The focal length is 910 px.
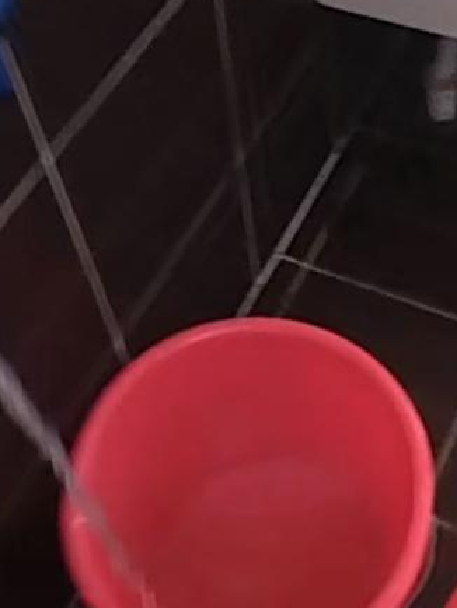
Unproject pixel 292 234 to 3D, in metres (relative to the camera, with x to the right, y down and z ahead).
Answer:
(0.106, -0.115, 1.489)

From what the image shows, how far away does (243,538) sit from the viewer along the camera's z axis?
116.0 centimetres

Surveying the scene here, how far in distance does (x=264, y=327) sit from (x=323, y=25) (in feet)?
1.74

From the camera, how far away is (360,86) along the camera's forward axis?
1433mm

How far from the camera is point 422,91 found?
149.4 centimetres

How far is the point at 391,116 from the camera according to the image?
4.921 feet

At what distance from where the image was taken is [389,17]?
1.14 metres

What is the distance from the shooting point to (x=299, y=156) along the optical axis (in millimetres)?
1464

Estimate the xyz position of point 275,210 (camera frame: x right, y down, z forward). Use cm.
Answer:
(7.9, -15.6, 150.5)

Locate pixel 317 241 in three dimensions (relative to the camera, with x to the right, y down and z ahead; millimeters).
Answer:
(151, -106, 1527)

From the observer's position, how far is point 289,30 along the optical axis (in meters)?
1.27

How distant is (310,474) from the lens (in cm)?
120.9

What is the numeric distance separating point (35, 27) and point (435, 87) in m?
0.83

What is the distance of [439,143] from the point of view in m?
1.54
